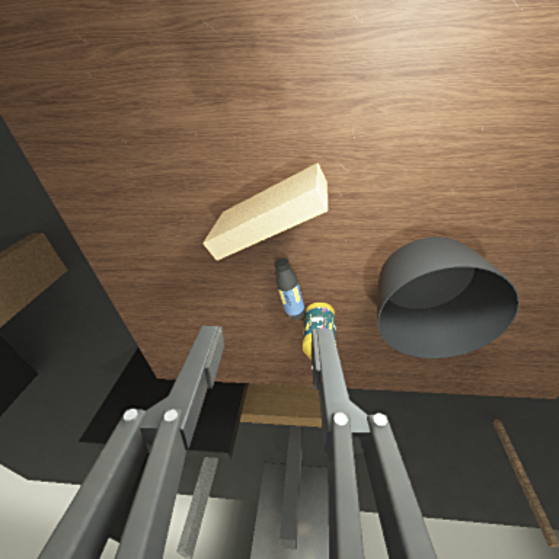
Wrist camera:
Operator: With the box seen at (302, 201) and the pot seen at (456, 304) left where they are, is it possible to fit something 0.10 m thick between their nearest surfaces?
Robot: yes
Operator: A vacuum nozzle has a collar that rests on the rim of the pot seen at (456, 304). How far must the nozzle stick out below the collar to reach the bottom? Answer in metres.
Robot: 0.12
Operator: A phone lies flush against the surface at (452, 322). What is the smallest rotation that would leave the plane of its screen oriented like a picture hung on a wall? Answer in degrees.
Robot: 10
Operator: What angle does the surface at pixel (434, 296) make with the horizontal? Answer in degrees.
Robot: 0
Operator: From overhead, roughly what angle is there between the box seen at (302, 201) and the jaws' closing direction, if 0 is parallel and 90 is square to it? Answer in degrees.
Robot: 31
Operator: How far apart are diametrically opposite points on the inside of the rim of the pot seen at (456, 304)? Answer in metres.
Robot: 0.22
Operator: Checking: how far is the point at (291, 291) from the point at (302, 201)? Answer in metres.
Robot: 0.24
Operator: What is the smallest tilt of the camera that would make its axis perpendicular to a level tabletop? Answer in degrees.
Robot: 39
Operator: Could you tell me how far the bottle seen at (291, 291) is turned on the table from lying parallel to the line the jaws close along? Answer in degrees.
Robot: 76
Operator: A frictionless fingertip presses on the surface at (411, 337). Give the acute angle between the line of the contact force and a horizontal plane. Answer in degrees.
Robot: 8
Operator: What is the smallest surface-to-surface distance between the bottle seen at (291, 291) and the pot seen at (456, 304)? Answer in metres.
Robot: 0.16
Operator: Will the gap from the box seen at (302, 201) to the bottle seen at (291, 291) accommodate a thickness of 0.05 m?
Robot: yes
